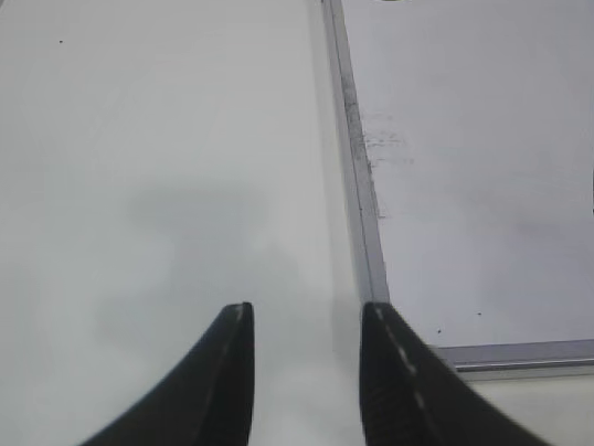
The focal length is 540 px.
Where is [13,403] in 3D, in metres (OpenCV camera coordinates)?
(-0.163, 0.104, 0.320)

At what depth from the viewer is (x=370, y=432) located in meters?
0.109

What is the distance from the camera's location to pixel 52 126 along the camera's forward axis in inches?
17.90

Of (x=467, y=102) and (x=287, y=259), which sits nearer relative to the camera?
(x=287, y=259)

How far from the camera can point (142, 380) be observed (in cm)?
32.5

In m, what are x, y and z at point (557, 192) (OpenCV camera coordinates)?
(0.184, -0.022, 0.387)

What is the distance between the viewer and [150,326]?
13.58 inches

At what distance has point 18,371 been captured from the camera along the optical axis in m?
0.332

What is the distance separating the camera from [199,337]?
34.0 cm

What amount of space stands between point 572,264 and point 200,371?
0.328m

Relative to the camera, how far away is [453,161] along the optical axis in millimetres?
408

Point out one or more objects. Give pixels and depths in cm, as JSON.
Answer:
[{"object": "board", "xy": [474, 230], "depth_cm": 37.2}]

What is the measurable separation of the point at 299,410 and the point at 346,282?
0.086 meters

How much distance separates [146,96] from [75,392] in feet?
0.846

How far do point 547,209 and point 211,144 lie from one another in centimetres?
25.5

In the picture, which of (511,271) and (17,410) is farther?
(511,271)

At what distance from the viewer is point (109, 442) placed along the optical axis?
7.0 centimetres

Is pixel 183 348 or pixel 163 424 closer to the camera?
pixel 163 424
